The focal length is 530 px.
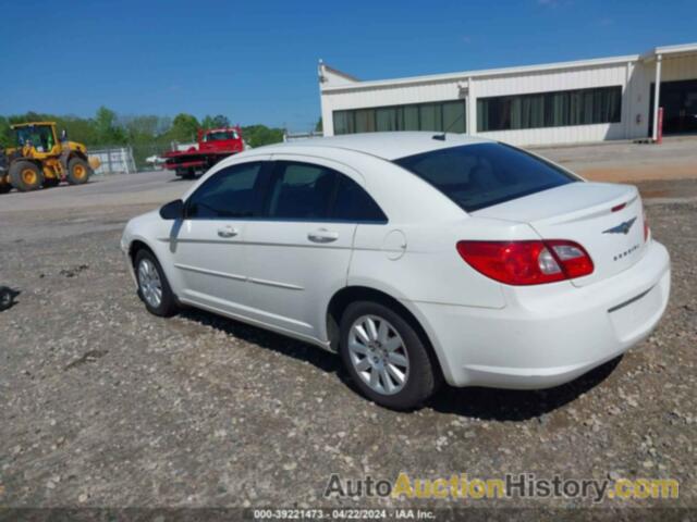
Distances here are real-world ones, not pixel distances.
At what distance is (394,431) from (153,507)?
133cm

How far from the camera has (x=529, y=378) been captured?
2.63 meters

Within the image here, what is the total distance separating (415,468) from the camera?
2762 mm

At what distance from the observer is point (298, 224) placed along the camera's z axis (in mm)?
3521

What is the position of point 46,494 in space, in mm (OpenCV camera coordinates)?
(-1587, 1227, 2795)

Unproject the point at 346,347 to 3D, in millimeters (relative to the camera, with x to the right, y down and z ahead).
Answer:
(-10, 547, 3361)

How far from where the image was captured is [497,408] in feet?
10.6

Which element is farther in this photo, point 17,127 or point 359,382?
point 17,127

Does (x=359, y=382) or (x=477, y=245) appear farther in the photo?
(x=359, y=382)

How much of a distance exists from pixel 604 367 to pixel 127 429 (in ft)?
10.2

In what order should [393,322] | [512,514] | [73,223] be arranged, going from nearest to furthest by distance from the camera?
[512,514]
[393,322]
[73,223]

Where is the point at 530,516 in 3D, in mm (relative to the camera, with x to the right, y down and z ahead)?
(825, 1155, 2406)

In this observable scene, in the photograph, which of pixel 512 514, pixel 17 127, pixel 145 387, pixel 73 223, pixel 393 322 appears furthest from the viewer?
pixel 17 127

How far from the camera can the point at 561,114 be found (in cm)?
2880

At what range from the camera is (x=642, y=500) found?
244 centimetres

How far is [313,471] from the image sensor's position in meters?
2.80

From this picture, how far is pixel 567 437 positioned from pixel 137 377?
119 inches

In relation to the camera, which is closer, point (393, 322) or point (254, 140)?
point (393, 322)

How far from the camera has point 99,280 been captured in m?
7.07

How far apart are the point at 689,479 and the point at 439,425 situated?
1.23m

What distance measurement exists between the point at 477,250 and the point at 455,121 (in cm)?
2887

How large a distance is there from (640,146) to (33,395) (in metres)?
25.1

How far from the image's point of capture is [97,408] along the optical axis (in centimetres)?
363
